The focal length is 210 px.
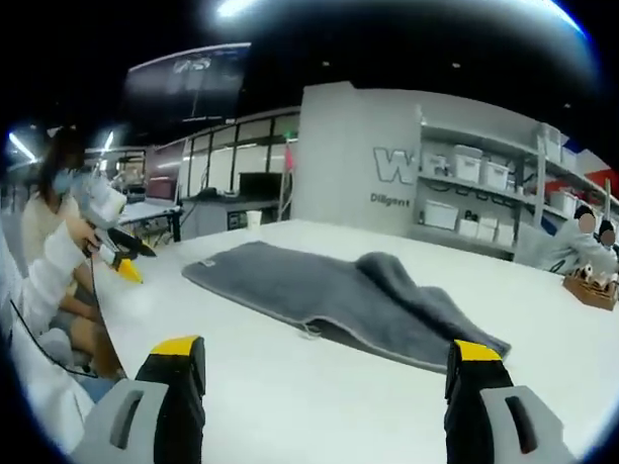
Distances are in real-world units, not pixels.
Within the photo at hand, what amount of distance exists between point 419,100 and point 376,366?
3.150 m

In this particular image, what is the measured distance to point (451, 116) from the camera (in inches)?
81.33

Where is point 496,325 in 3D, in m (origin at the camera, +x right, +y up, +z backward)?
(0.392, -0.191, -0.289)

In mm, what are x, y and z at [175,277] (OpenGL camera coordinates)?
(-319, -102, -428)

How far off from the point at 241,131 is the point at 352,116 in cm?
262.4

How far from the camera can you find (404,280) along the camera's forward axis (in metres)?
0.422

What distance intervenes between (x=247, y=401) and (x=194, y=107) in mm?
825

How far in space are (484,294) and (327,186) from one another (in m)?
2.623

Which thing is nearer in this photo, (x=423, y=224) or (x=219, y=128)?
(x=423, y=224)

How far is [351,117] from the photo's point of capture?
2.683m

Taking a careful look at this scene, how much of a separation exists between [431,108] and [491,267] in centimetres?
250.8

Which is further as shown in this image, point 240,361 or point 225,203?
point 225,203

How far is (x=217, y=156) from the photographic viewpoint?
4.546 meters

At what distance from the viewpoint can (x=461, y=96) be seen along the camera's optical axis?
1.919 metres

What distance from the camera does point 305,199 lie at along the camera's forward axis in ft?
9.959

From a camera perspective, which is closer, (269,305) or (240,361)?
(240,361)

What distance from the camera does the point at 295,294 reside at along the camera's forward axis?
1.302 feet

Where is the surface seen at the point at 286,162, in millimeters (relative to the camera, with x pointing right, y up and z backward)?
(-317, 961, -2830)

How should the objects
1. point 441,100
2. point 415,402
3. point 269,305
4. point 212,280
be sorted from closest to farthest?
point 415,402 → point 269,305 → point 212,280 → point 441,100

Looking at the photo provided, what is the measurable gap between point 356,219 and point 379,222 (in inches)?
12.85

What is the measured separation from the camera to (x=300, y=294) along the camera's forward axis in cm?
39.7

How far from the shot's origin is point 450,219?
201.3 cm

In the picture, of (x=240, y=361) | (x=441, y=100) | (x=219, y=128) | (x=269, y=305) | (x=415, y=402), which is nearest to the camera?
(x=415, y=402)
